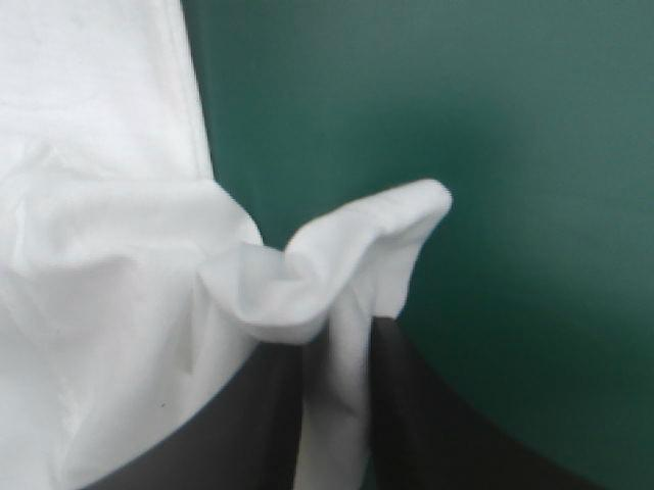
The estimated depth of the sleeve at (358, 245) from the camera is 109 millimeters.
Looking through the camera, point (279, 22) is about 120 millimeters away.
From the viewpoint of this photo, point (358, 75) is 118 millimeters away.
The vector from the T-shirt at (101, 255) to the sleeve at (358, 245) has a length of 77 millimeters.
In the real scene, point (77, 155) and point (643, 324) are separated by 150 millimeters, point to point.
Measured from the camera, the T-shirt at (101, 255) is 142 millimeters away.
Between point (77, 155) and point (455, 356), the one more in the foreground is point (455, 356).
The picture puts point (643, 324) at a depth of 112 millimeters.
